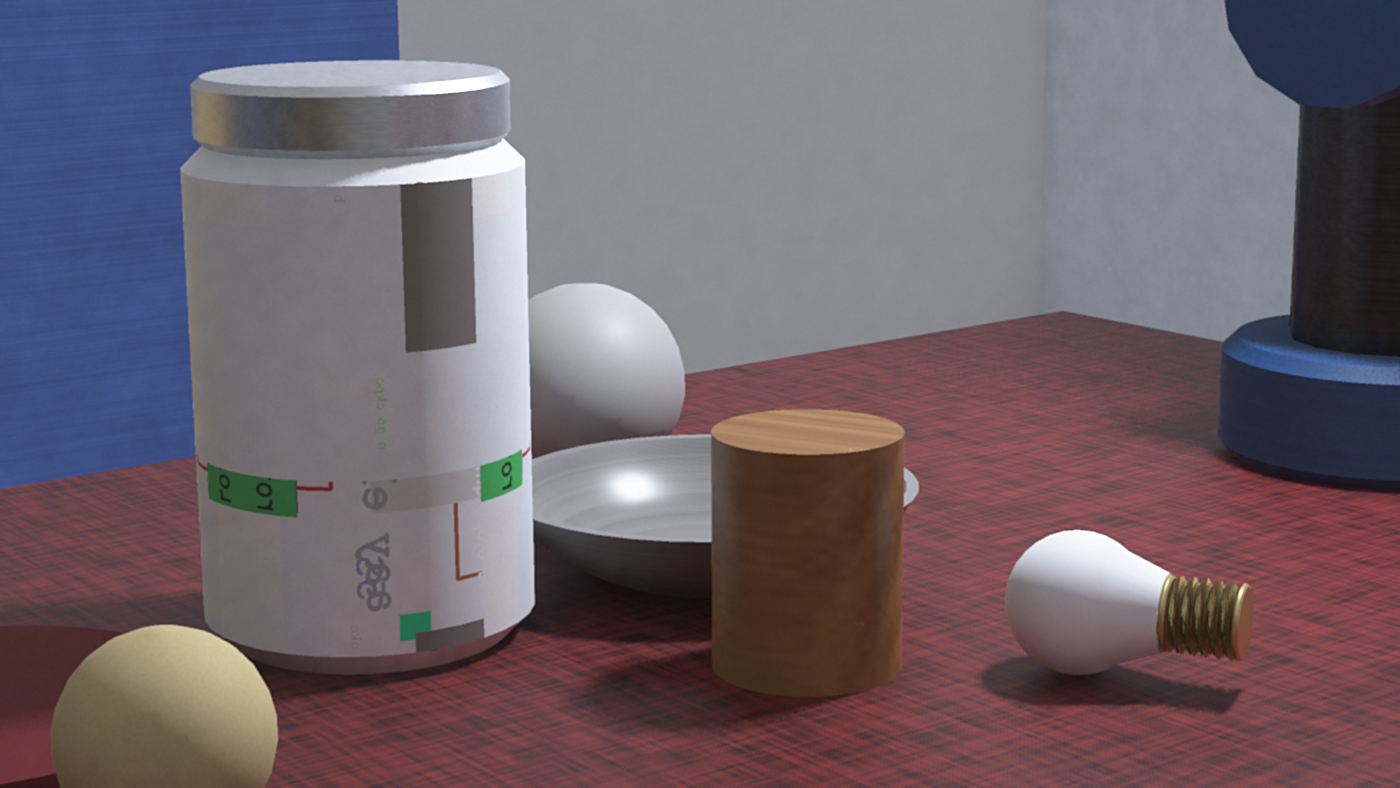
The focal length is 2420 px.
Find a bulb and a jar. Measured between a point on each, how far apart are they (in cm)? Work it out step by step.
Bulb: pixel (1117, 607), depth ~ 50.8 cm
Jar: pixel (359, 362), depth ~ 50.6 cm
Offset across the image ~ 16.7 cm
Depth offset = 50.8 - 50.6 = 0.2 cm
Straight-line distance = sqrt(offset across the image**2 + depth offset**2) = sqrt(16.7**2 + 0.2**2) = 16.7 cm
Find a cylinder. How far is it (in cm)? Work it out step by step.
Location: (807, 551)
Edges: (808, 409), (808, 696)
Span in the image = 696 - 409 = 287 px
Actual span ~ 6.4 cm
Depth = focal length * actual span / span in the image = 2420 * 6.4 / 287 = 54.0 cm
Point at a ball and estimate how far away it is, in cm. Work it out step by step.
Location: (599, 369)
Edges: (604, 285), (608, 440)
Span in the image = sqrt((608 - 604)**2 + (440 - 285)**2) = 155 px
Actual span ~ 4.4 cm
Depth = focal length * actual span / span in the image = 2420 * 4.4 / 155 = 68.7 cm
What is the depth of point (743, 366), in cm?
84.2
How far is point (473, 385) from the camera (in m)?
0.519
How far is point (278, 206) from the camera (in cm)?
50.0
